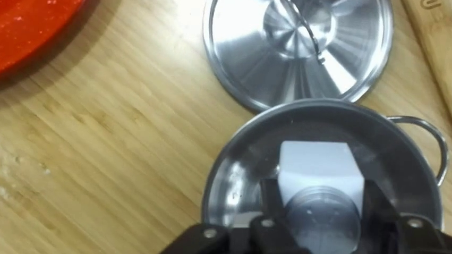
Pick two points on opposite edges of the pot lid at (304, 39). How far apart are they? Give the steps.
Actual size ≈ 12.2 cm
Opposite edges: (202, 39), (392, 39)
Apparent size = 392 - 202 = 190 px
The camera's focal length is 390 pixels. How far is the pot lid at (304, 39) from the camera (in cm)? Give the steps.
Distance = focal length * actual size / apparent size = 390 * 12.2 / 190 = 25.0 cm
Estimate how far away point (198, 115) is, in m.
0.26
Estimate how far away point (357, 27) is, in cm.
25.0
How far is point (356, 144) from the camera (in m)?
0.20
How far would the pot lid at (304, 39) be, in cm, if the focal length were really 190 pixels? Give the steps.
Distance = focal length * actual size / apparent size = 190 * 12.2 / 190 = 12.2 cm
